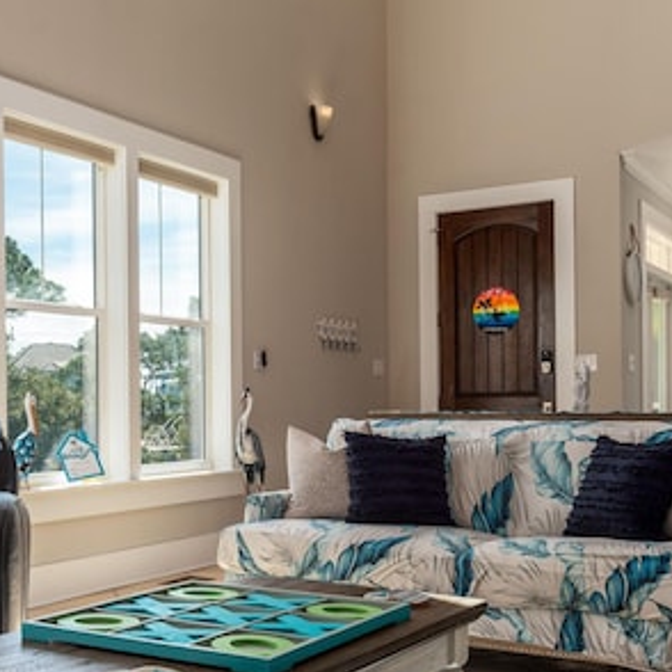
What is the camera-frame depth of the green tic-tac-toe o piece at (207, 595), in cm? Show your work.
Edges: (167, 594), (240, 594)
Real size across the line of sight ≈ 16.1 cm
Apparent size = 240 − 167 = 73 px
Focal length ≈ 1020 px
Depth = focal length × real size / apparent size = 1020 × 16.1 / 73 = 225.0 cm
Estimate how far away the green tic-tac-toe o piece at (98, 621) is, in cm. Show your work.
Edges: (57, 622), (141, 621)
Real size across the line of sight ≈ 16.3 cm
Apparent size = √((141 − 57)² + (622 − 621)²) = 84 px
Depth = focal length × real size / apparent size = 1020 × 16.3 / 84 = 197.9 cm
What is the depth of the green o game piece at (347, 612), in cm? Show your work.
Edges: (308, 607), (381, 612)
Real size across the line of sight ≈ 14.8 cm
Apparent size = √((381 − 308)² + (612 − 607)²) = 73 px
Depth = focal length × real size / apparent size = 1020 × 14.8 / 73 = 206.8 cm
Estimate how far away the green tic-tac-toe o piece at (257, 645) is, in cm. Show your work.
Edges: (212, 640), (292, 649)
Real size across the line of sight ≈ 14.1 cm
Apparent size = √((292 − 212)² + (649 − 640)²) = 81 px
Depth = focal length × real size / apparent size = 1020 × 14.1 / 81 = 177.6 cm
